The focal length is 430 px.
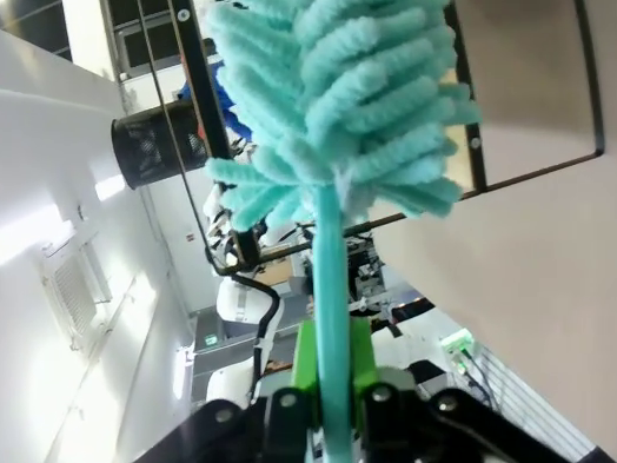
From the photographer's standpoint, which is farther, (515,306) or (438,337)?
(438,337)

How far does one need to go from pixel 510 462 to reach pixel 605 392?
0.486 metres

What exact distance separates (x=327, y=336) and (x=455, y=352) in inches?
43.86

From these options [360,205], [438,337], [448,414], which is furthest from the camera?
[438,337]

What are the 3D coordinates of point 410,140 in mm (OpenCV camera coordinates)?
(29, -26, 117)

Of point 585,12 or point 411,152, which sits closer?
point 411,152

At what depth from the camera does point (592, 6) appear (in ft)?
0.890

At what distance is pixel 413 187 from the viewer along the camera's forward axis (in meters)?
0.130

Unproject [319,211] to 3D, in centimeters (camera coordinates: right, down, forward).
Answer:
(0.3, -0.6, 12.2)

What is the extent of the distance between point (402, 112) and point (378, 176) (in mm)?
20

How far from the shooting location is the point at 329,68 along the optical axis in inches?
4.47

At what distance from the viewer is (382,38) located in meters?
0.110

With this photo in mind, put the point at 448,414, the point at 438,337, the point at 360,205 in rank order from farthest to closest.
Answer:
the point at 438,337, the point at 360,205, the point at 448,414

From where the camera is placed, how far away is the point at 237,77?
12.0cm

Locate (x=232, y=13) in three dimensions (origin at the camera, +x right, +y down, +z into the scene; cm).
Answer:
(-2.3, -6.6, 11.7)

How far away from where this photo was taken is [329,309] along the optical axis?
0.118m

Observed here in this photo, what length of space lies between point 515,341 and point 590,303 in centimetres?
22.7

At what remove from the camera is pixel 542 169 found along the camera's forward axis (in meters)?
0.450

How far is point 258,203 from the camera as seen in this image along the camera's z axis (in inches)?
5.44

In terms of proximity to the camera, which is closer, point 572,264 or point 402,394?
point 402,394

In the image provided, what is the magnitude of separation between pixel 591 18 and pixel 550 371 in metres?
0.474

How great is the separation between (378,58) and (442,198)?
48mm

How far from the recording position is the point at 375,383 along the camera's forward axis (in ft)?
0.344
